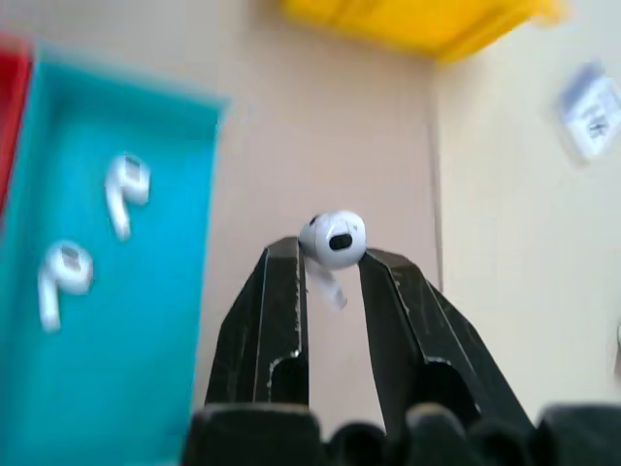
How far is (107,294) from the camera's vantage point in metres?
0.153

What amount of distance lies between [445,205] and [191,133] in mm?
173

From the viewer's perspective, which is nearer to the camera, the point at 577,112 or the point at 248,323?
the point at 248,323

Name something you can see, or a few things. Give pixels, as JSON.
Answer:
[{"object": "teal tray", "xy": [116, 330]}]

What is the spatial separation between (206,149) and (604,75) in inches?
17.59

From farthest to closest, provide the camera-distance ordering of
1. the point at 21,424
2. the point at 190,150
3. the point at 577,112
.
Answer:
the point at 577,112 > the point at 190,150 > the point at 21,424

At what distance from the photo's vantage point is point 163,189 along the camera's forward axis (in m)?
0.171

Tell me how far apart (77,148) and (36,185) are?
0.86 inches

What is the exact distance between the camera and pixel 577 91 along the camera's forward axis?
1.222 feet

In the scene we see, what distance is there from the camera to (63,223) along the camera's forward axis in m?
0.148

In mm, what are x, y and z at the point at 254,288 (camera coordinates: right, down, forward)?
(-9, 11, 73)

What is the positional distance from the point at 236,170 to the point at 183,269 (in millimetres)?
57

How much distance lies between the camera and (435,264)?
24.5 centimetres

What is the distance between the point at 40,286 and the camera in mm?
140

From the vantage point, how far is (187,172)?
177mm

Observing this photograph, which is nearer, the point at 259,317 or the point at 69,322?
the point at 259,317

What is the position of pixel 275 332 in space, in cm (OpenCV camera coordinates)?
(-0.5, 1.7, 6.3)

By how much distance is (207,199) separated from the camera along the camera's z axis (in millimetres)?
179
